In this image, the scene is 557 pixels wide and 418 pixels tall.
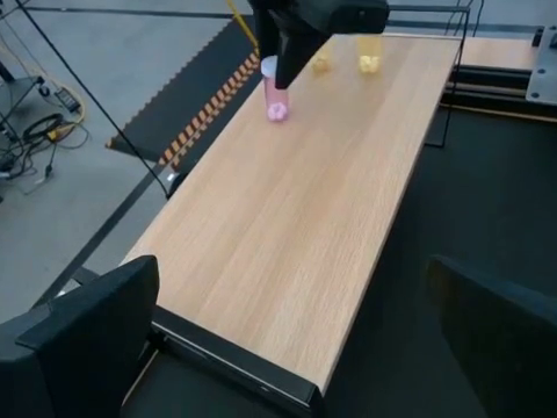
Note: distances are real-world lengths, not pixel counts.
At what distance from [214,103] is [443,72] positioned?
74.17 inches

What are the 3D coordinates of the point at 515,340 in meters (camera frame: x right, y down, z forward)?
(0.047, 0.026, 0.077)

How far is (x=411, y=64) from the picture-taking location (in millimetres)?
407

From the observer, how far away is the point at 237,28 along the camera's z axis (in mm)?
2714

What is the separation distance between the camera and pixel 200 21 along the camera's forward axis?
293.3 centimetres

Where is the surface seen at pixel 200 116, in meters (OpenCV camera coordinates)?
(-0.442, -0.517, 2.093)

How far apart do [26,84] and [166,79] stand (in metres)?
1.09

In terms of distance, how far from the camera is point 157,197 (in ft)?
5.96

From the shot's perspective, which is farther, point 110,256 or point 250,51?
point 250,51

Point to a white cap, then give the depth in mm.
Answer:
[268,66], 346 mm

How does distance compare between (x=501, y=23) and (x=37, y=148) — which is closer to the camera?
(x=501, y=23)

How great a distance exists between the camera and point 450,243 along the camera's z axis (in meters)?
0.43

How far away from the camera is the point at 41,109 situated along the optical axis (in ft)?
8.41

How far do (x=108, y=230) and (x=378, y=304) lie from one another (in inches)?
64.14

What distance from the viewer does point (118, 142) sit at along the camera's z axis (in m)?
2.17

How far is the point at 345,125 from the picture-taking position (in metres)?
0.37

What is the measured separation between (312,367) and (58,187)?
220.0cm

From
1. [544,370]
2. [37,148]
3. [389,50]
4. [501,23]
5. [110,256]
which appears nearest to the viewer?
[544,370]
